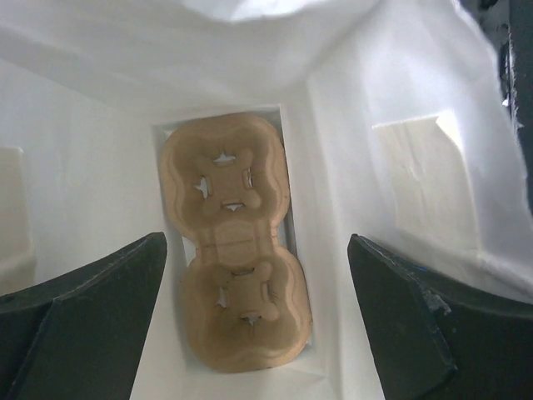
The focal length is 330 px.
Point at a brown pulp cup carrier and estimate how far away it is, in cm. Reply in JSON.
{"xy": [226, 347], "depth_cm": 28.8}
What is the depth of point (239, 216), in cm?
29.5
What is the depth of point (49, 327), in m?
0.070
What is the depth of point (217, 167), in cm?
30.3
